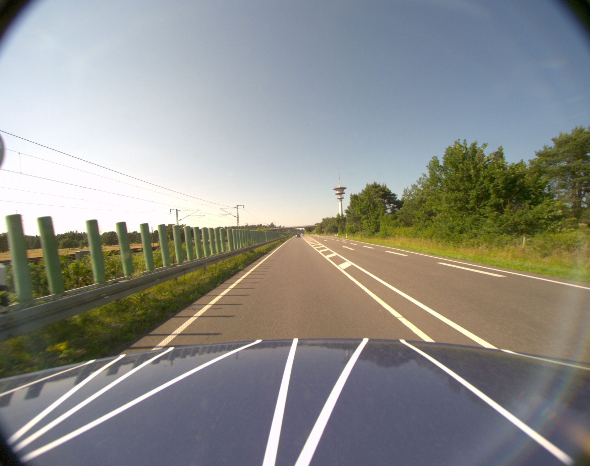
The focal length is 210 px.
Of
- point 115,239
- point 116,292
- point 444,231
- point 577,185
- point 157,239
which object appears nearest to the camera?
point 116,292

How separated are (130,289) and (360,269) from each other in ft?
25.8

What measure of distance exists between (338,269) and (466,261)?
643 cm

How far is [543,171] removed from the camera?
38.9 ft

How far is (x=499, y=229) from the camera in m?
11.9

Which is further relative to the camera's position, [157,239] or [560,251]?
[560,251]

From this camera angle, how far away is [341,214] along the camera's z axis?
76286 millimetres

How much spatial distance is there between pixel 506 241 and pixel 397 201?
56208 millimetres

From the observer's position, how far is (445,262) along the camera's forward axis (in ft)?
35.1

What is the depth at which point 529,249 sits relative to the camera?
1019cm

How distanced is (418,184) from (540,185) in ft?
106

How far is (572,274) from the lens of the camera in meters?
7.21

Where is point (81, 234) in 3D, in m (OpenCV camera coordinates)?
(-3.89, -0.01, 3.75)

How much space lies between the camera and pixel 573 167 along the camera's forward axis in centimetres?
3113

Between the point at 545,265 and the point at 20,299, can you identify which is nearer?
the point at 20,299

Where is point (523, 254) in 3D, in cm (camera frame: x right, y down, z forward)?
(1109, 91, 1011)

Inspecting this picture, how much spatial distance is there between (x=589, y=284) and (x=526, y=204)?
29.3 ft

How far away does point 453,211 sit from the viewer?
15182 millimetres

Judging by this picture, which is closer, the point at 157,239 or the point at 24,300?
the point at 24,300

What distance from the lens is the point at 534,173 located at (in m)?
11.8

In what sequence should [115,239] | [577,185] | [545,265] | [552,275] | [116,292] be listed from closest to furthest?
[116,292] < [115,239] < [552,275] < [545,265] < [577,185]

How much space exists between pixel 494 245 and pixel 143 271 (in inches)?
655

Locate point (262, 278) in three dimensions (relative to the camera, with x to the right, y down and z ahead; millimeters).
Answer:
(-1267, 1621, 7831)
